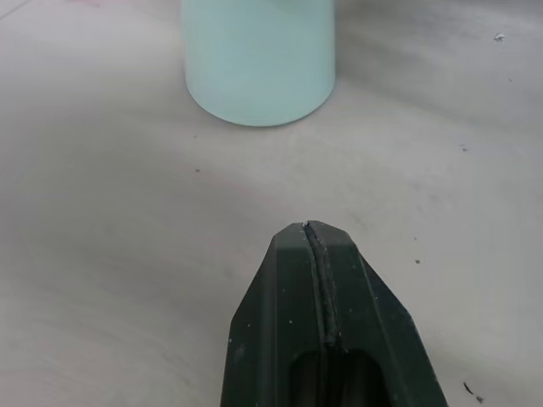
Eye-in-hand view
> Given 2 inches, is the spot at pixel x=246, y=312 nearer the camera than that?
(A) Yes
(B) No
(B) No
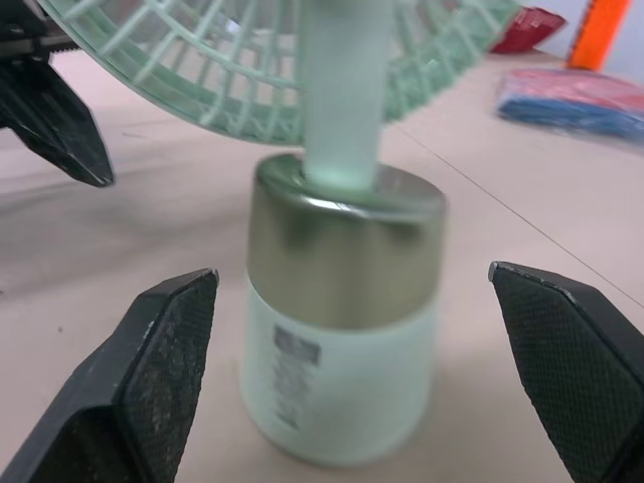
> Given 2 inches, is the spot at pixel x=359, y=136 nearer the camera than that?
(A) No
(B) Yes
(A) No
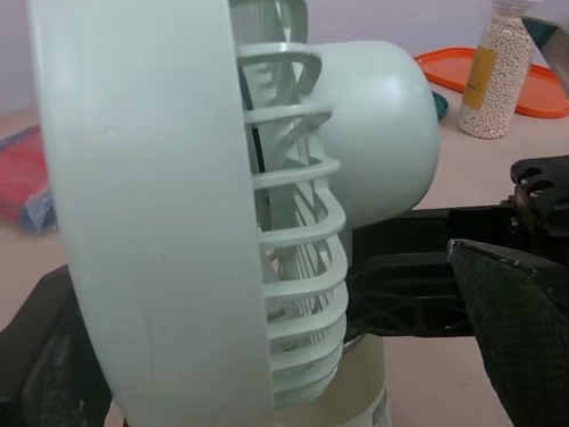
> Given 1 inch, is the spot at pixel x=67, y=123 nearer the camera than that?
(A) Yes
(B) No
(B) No
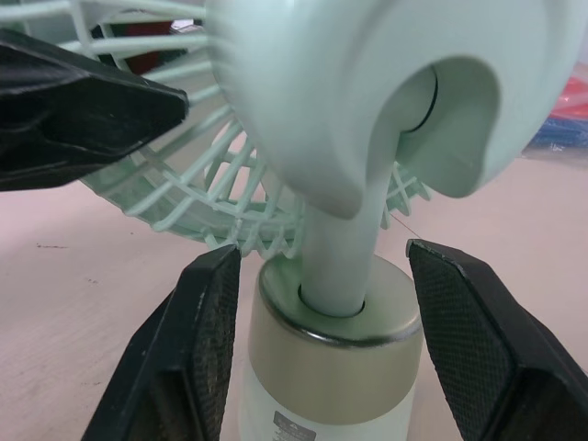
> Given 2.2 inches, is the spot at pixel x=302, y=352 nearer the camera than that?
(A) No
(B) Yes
(A) No
